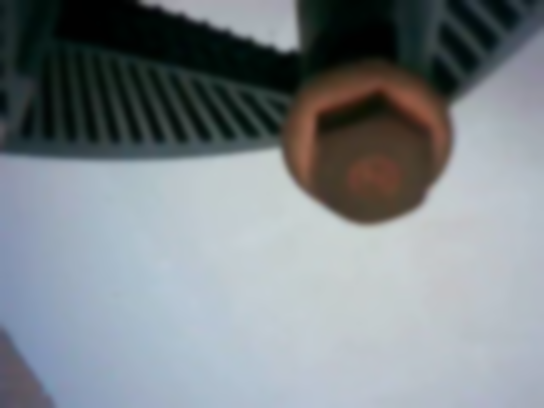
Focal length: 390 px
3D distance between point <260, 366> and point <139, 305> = 0.070 m
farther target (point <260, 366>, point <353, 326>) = point <353, 326>
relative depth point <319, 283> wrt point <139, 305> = 0.046 m
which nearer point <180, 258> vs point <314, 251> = point <180, 258>
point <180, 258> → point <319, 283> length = 0.087 m
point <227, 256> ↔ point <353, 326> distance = 0.089 m
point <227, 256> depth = 0.219 m
